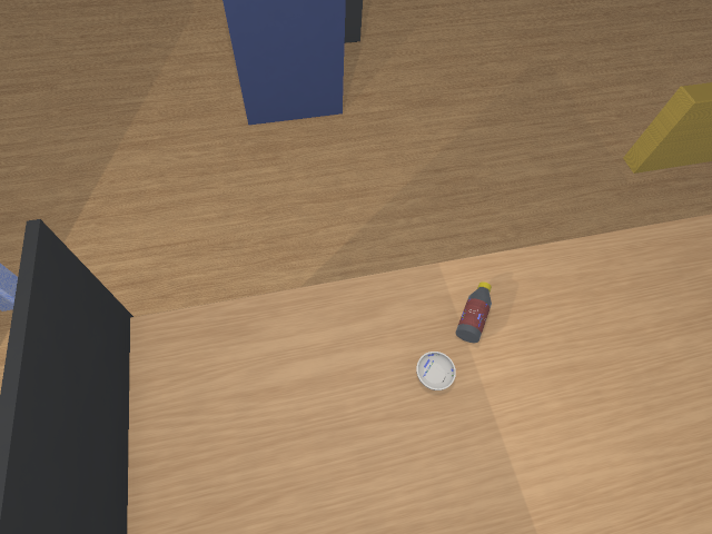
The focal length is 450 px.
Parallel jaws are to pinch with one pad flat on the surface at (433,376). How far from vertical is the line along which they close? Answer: 1°
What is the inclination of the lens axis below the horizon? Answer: 60°
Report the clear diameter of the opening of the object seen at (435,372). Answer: 7.8 cm
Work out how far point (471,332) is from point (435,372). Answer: 11.6 cm
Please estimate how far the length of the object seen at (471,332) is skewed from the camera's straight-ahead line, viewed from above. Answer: 20°
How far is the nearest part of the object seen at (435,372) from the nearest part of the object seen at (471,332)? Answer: 6.0 cm
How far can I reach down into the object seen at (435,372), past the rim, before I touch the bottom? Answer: 2.1 cm
